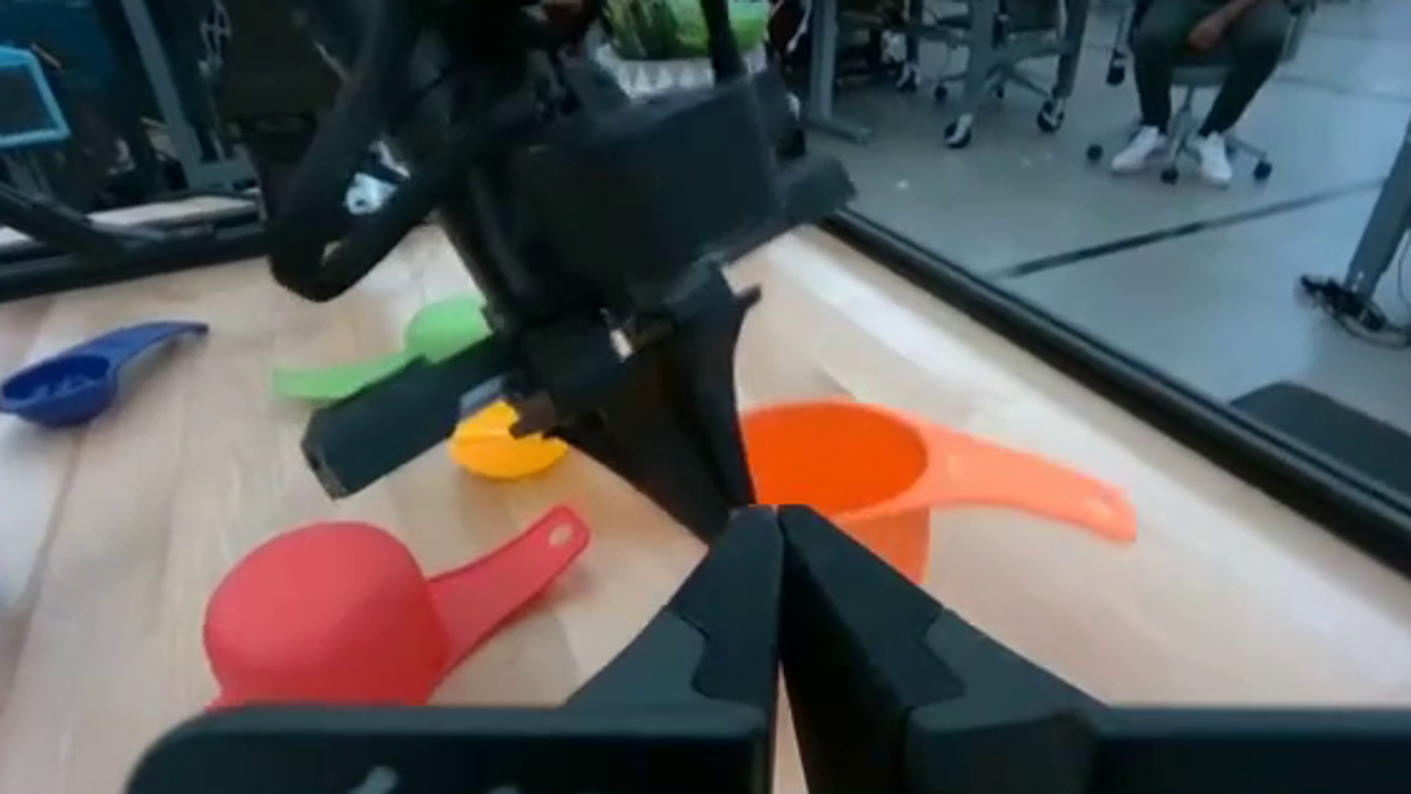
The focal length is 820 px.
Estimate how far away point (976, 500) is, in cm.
24.5
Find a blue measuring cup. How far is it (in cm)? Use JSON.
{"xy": [59, 394], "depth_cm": 42.2}
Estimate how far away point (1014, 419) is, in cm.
40.7
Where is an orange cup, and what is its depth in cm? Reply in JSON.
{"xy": [852, 460], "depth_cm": 29.5}
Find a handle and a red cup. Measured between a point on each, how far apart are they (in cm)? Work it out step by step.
Handle: pixel (477, 593), depth ≈ 31.2 cm
Red cup: pixel (338, 631), depth ≈ 25.3 cm
Gap across the image ≈ 2.8 cm
Depth gap = 31.2 − 25.3 = 5.9 cm
Total distance = √(gap across the image² + depth gap²) = √(2.8² + 5.9²) = 6.5 cm
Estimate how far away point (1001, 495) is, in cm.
24.5
